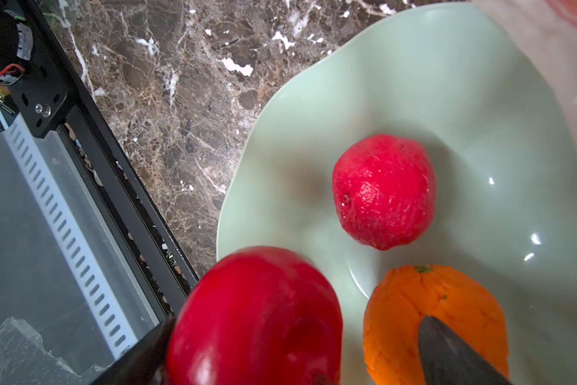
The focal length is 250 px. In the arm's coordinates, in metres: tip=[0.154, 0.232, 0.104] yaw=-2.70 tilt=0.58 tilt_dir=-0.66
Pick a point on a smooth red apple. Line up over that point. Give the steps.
Smooth red apple: pixel (257, 324)
Spot straight below the gripper: (299, 328)
Error right in the picture ≈ -0.003 m
Error up in the picture ≈ 0.016 m
Picture right, in the arm's axes = (cos(yaw), sin(yaw)) = (cos(-2.70), sin(-2.70)) = (-0.904, -0.427)
Picture up, in the arm's axes = (-sin(yaw), cos(yaw)) = (0.427, -0.904)
Move = error right × picture right + error up × picture up = -0.003 × (-0.904, -0.427) + 0.016 × (0.427, -0.904) = (0.010, -0.013) m
New position = tip + move = (0.154, 0.232) + (0.010, -0.013) = (0.164, 0.219) m
Distance to move = √(0.010² + (-0.013)²) = 0.016 m
Lined up to begin with (within 0.02 m)? 0.016 < 0.02, so yes
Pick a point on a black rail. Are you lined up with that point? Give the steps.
Black rail: pixel (100, 131)
Spot straight below the gripper: (299, 328)
Error right in the picture ≈ -0.241 m
Error up in the picture ≈ 0.108 m
Picture right, in the arm's axes = (cos(yaw), sin(yaw)) = (cos(-2.70), sin(-2.70)) = (-0.904, -0.427)
Picture up, in the arm's axes = (-sin(yaw), cos(yaw)) = (0.427, -0.904)
Move = error right × picture right + error up × picture up = -0.241 × (-0.904, -0.427) + 0.108 × (0.427, -0.904) = (0.264, 0.005) m
New position = tip + move = (0.154, 0.232) + (0.264, 0.005) = (0.418, 0.237) m
Distance to move = √(0.264² + 0.005²) = 0.264 m
Lined up (within 0.02 m)? 0.264 ≥ 0.02, so no
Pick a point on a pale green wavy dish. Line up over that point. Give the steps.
Pale green wavy dish: pixel (426, 74)
Spot straight below the gripper: (299, 328)
Error right in the picture ≈ 0.053 m
Error up in the picture ≈ 0.104 m
Picture right, in the arm's axes = (cos(yaw), sin(yaw)) = (cos(-2.70), sin(-2.70)) = (-0.904, -0.427)
Picture up, in the arm's axes = (-sin(yaw), cos(yaw)) = (0.427, -0.904)
Move = error right × picture right + error up × picture up = 0.053 × (-0.904, -0.427) + 0.104 × (0.427, -0.904) = (-0.004, -0.117) m
New position = tip + move = (0.154, 0.232) + (-0.004, -0.117) = (0.150, 0.115) m
Distance to move = √((-0.004)² + (-0.117)²) = 0.117 m
Lined up to begin with (within 0.02 m)? 0.117 ≥ 0.02, so no
